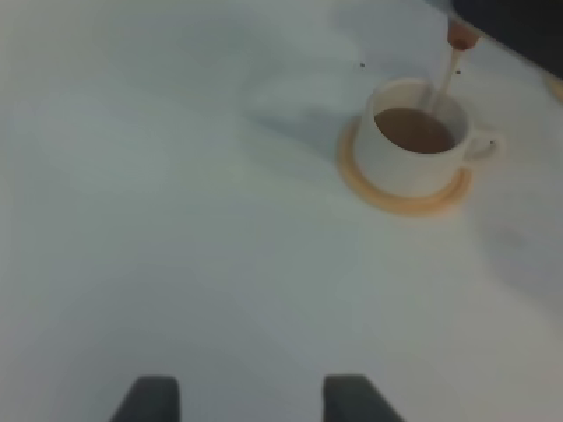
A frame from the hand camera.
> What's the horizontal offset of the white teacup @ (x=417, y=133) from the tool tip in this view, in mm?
97 mm to the right
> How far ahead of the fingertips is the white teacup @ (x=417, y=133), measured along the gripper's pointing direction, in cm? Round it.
33 cm
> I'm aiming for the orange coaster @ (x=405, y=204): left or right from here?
right
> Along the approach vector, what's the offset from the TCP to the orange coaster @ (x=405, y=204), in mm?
312 mm
